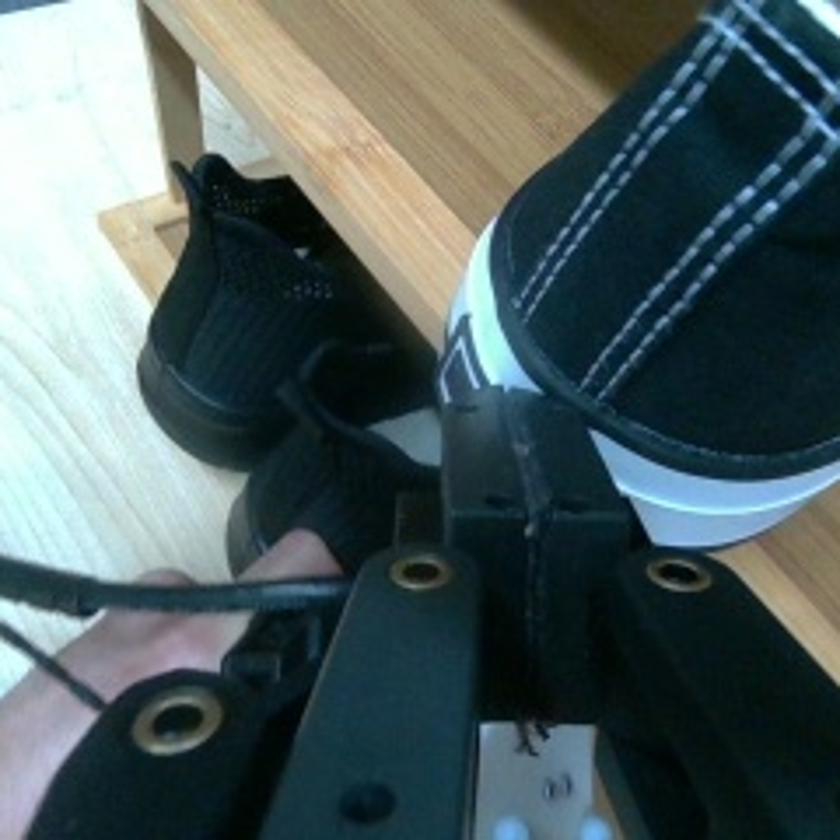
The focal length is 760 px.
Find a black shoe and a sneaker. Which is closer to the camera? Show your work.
Black shoe: pixel (334, 474), depth ≈ 21.6 cm
Sneaker: pixel (778, 348), depth ≈ 10.5 cm
Depths: 10.5 < 21.6
Answer: sneaker
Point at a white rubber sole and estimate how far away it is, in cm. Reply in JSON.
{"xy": [701, 512], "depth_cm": 12.4}
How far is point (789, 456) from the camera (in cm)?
11.7
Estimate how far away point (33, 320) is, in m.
0.350
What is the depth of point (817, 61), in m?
0.085
